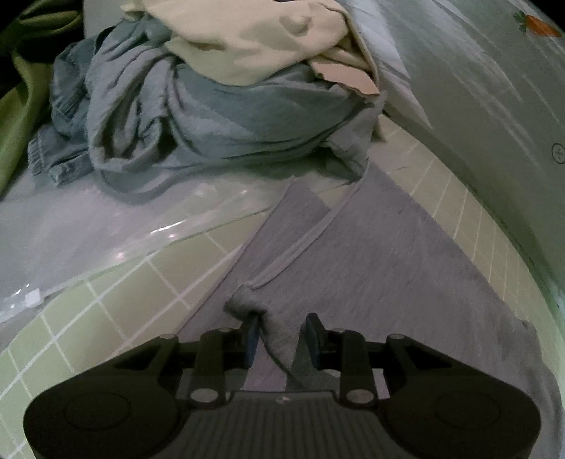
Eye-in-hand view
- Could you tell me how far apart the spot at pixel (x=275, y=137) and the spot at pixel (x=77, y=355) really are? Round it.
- 21 cm.
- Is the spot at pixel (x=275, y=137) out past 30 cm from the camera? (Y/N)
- N.
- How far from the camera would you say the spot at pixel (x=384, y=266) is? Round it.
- 20 cm.
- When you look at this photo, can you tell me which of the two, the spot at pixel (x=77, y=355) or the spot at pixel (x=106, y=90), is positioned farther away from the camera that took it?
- The spot at pixel (x=106, y=90).
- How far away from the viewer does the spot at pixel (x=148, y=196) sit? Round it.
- 19 cm.
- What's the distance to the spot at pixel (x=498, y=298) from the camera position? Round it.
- 23 cm.
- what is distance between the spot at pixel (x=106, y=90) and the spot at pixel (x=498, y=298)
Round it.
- 46 cm.
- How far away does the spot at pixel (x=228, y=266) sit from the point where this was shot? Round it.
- 18 cm.
